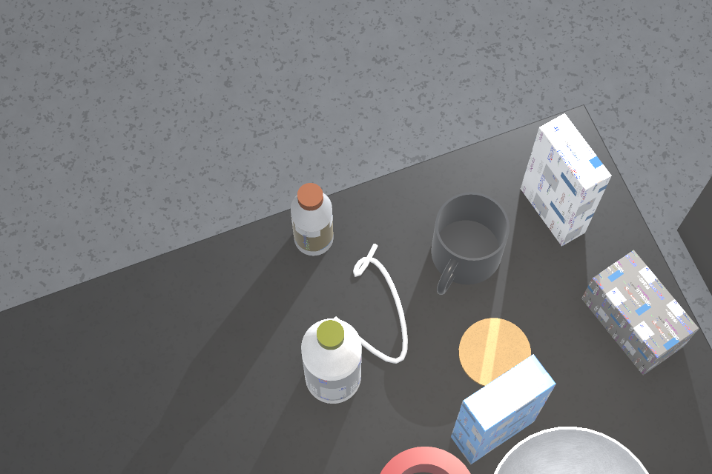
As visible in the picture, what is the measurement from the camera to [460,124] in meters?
2.464

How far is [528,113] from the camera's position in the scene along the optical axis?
97.41 inches

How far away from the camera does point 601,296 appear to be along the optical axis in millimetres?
1442

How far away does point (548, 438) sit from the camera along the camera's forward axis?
138.1 centimetres

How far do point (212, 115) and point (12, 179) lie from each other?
417 millimetres

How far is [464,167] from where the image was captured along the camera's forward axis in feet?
5.154

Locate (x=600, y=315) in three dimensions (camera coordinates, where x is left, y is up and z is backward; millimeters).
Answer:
(-297, -95, -1478)

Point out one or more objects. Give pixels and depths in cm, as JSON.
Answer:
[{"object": "coaster", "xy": [492, 349], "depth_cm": 147.4}]

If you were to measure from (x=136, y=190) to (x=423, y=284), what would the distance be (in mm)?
1050

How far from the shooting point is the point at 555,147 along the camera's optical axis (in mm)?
1389

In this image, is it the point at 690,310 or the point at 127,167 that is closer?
the point at 690,310

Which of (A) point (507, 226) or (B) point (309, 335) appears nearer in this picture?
(B) point (309, 335)

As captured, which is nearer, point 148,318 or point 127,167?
point 148,318

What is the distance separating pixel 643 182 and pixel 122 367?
1.303 meters

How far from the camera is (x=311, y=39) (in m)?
2.539

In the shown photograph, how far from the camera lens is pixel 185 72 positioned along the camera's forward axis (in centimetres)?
250.9

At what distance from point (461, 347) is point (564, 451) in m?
0.175

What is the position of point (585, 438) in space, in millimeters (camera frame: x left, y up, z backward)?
(-261, -230, -1382)
